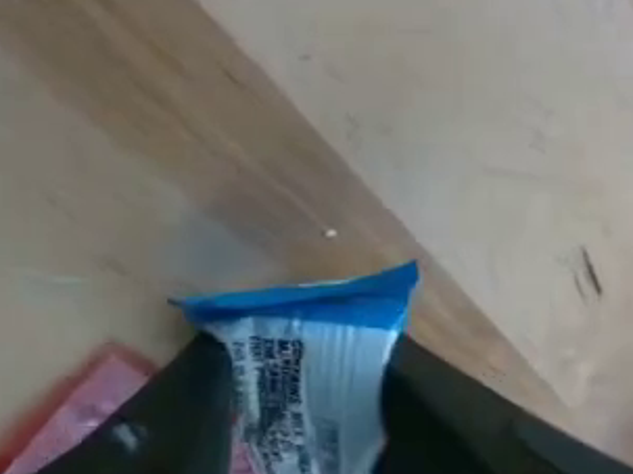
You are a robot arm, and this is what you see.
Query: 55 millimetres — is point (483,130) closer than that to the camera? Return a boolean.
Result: False
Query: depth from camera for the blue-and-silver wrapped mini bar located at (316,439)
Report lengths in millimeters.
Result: 96
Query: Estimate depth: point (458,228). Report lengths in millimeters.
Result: 110
